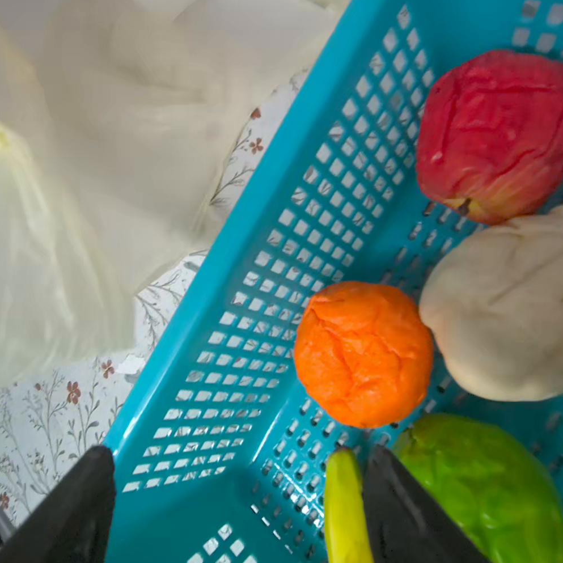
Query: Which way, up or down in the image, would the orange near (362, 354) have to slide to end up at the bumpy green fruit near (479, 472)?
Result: down
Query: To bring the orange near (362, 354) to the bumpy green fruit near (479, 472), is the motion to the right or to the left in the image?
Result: right
